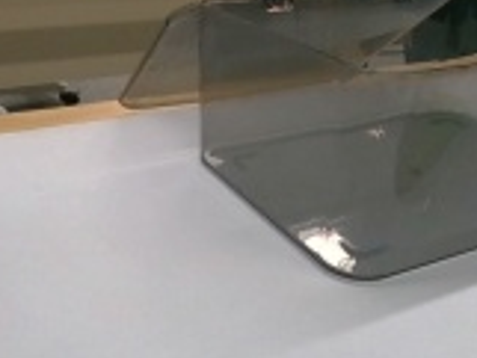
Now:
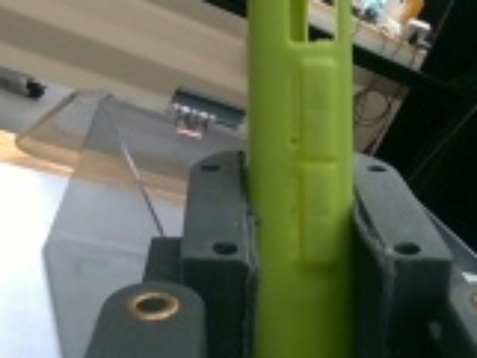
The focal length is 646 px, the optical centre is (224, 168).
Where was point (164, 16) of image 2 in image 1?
out of view
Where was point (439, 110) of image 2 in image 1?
out of view
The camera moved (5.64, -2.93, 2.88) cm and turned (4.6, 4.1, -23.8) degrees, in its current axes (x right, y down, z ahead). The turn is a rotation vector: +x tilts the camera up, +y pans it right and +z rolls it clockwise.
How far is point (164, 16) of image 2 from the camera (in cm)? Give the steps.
Match in image 1: out of view, so can't triangulate
Depth ~ 150.6 cm
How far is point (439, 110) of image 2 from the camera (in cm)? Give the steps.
Match in image 1: out of view, so can't triangulate
Depth ~ 151.1 cm
